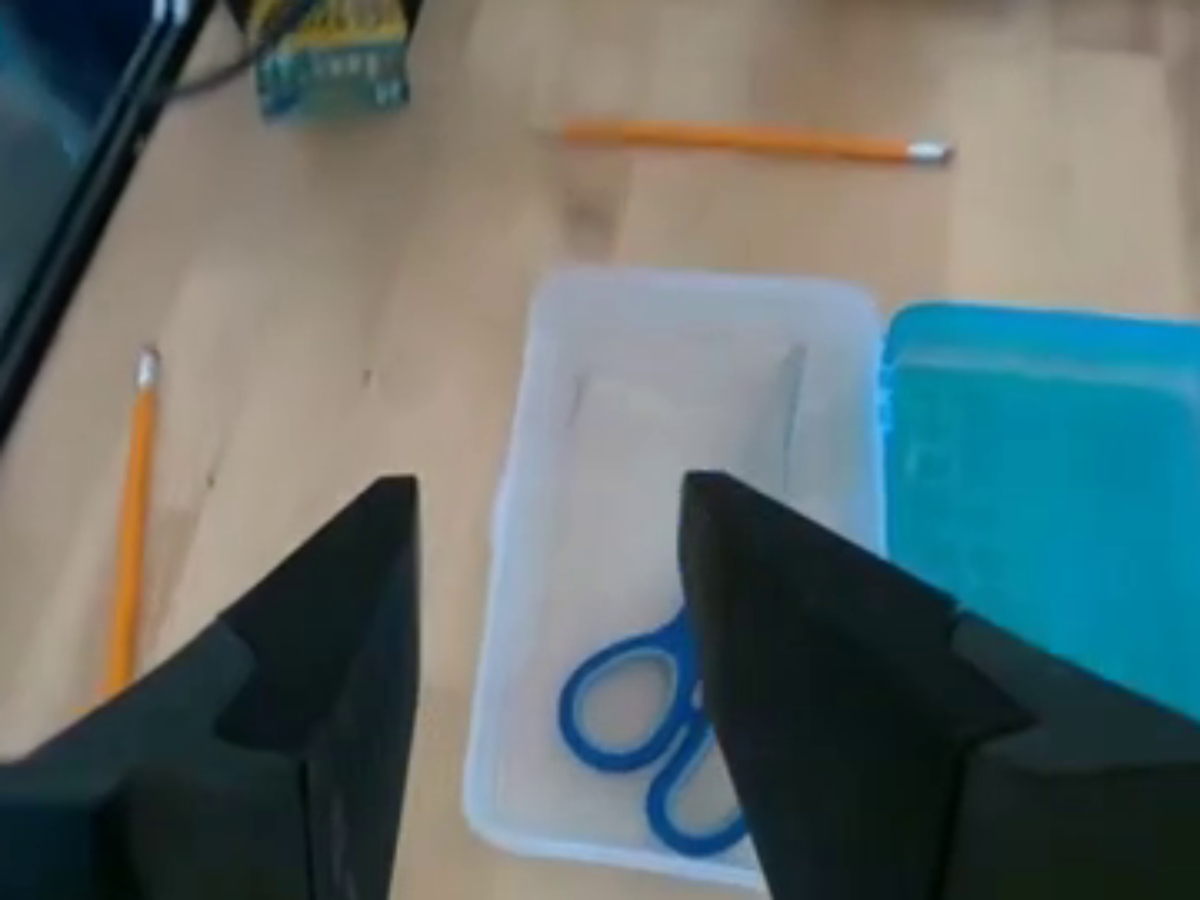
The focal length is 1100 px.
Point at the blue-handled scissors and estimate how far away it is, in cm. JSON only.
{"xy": [658, 648], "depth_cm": 38.5}
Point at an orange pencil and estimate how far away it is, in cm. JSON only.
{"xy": [755, 141], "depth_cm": 50.3}
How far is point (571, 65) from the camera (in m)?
0.541
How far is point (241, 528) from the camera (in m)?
0.431
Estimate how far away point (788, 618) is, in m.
0.082
